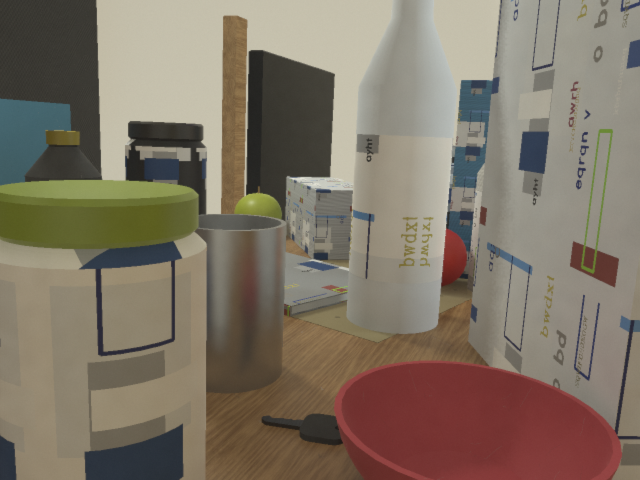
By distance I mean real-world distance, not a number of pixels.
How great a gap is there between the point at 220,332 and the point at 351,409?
0.101 metres

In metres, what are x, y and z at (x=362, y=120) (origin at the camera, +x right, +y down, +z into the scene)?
(0.032, -0.091, 0.433)

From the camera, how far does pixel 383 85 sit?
1.357ft

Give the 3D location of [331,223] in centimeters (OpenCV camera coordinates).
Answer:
(1.4, -2.0, 67.9)

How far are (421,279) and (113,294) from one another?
300 millimetres

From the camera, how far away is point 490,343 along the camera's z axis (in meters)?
0.384

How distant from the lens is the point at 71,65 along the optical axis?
4.583 meters

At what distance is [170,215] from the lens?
18.3 centimetres

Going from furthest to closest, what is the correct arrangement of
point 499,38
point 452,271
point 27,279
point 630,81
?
point 452,271 → point 499,38 → point 630,81 → point 27,279

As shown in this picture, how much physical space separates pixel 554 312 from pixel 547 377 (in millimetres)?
35

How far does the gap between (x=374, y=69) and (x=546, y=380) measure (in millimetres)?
248

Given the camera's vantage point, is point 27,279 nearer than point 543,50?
Yes

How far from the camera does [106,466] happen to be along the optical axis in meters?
0.180

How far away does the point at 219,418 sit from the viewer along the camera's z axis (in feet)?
0.987

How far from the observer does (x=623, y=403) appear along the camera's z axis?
0.237 m

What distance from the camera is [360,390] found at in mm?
265

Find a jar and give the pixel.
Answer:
(102, 331)
